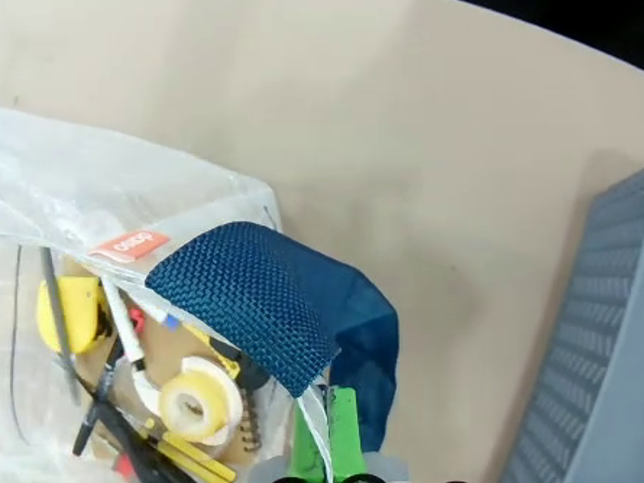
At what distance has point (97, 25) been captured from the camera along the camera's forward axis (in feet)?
1.273

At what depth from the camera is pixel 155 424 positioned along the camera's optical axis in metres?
0.343

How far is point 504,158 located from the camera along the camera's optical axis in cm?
36.2

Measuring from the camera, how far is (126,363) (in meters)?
0.344

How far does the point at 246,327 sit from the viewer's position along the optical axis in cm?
11.7

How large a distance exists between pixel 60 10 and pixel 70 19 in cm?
1.7

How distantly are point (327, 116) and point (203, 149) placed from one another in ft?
0.307

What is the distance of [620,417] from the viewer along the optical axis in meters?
0.319

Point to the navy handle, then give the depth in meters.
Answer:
(271, 307), 0.121 meters

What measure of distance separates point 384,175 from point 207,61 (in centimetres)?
15.9

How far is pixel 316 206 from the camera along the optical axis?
36.9 cm

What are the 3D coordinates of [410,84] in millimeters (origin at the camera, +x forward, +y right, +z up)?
(369, 64, 115)

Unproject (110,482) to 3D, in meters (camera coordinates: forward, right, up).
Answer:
(0.326, -0.151, -0.171)

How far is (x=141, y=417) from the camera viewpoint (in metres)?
0.346

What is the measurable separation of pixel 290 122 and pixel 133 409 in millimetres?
236
